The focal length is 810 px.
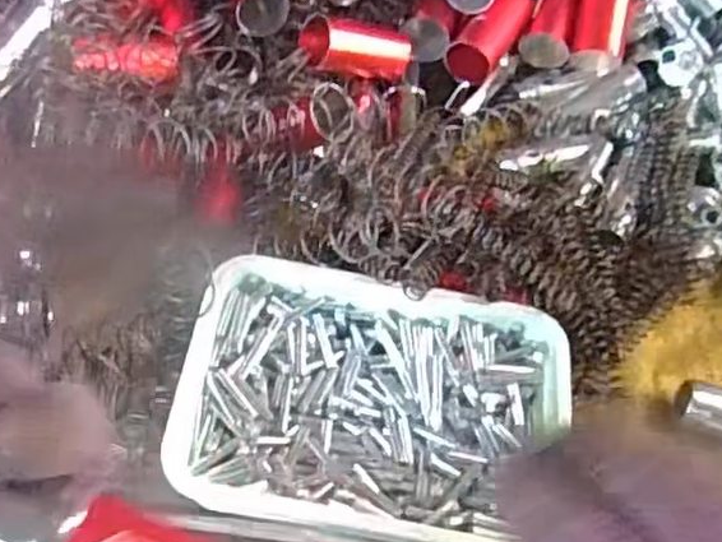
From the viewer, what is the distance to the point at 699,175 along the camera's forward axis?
0.495 metres

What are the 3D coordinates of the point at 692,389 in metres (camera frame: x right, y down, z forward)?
(0.163, 0.060, 0.420)

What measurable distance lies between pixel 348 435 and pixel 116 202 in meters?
0.172

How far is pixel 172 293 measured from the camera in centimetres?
41.2

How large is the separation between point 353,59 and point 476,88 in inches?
3.16

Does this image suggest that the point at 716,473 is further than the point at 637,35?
No

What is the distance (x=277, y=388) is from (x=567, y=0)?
312 millimetres

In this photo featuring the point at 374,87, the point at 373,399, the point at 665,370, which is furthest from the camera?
the point at 374,87

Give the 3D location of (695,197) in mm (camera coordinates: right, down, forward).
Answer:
(188, -41, 485)

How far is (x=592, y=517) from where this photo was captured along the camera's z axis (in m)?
0.206

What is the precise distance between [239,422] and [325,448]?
44 millimetres

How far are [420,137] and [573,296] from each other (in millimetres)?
128

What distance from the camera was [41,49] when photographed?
1.349 feet

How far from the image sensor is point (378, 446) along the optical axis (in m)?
0.383

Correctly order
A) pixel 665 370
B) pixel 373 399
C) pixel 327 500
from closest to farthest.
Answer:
pixel 327 500 → pixel 373 399 → pixel 665 370

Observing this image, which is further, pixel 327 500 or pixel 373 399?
pixel 373 399

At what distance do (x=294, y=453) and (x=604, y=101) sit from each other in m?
0.295

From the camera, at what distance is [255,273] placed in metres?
0.403

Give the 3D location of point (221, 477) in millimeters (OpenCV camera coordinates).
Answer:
(-62, 91, 350)

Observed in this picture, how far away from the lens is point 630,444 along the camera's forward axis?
0.421 metres

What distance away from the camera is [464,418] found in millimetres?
389

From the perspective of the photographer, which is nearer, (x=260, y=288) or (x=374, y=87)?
(x=260, y=288)

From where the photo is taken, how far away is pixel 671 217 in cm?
47.6
